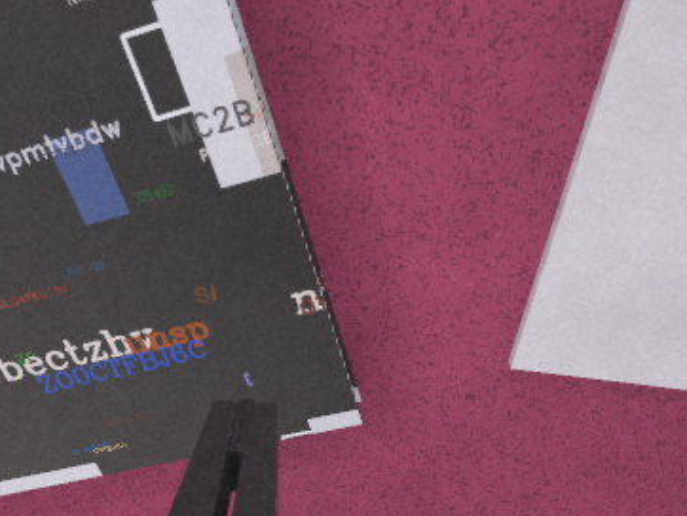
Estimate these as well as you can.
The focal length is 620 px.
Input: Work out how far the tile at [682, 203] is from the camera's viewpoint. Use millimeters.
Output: 166 mm
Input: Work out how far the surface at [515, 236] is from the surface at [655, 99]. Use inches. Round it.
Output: 2 in
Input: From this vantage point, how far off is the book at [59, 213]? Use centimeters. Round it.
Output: 16 cm
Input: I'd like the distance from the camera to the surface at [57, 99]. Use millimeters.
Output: 146 mm
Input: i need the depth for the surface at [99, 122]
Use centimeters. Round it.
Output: 15 cm
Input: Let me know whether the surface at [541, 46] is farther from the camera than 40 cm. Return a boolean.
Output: False
